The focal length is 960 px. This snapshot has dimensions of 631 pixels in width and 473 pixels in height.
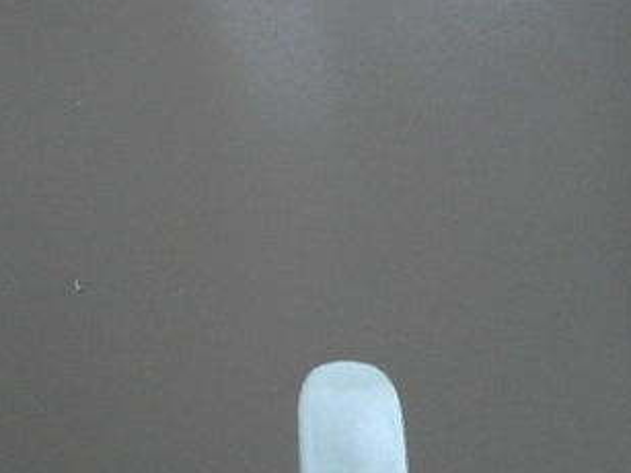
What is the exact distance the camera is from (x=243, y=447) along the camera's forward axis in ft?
1.05

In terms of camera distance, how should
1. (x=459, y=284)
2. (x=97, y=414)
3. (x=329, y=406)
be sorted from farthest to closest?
1. (x=459, y=284)
2. (x=97, y=414)
3. (x=329, y=406)

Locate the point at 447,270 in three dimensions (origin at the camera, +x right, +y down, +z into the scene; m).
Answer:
(0.047, 0.012, 0.341)

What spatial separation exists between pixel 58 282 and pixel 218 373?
63 mm

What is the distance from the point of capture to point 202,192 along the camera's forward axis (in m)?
0.34

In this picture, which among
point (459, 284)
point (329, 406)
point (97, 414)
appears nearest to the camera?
point (329, 406)

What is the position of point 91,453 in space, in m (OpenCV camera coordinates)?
(-0.074, 0.071, 0.313)

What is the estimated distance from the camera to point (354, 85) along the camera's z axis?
352 mm

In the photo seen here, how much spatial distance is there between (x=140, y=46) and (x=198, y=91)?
27 mm

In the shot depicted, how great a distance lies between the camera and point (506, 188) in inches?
13.79

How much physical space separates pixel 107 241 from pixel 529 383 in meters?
0.15

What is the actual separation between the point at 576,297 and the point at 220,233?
0.423 ft

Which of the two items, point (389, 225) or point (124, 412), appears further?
point (389, 225)

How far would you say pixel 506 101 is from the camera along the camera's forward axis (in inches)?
14.07

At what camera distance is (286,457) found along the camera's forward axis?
0.32m

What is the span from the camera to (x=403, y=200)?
1.131 feet

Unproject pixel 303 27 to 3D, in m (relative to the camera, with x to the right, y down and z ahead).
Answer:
(-0.005, -0.077, 0.355)

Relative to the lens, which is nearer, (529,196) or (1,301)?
(1,301)

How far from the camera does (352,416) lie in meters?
0.14

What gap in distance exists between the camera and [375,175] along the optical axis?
34.5 cm

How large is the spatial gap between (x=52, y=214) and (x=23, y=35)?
67mm

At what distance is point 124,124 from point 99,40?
0.03 m

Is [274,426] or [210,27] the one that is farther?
[210,27]
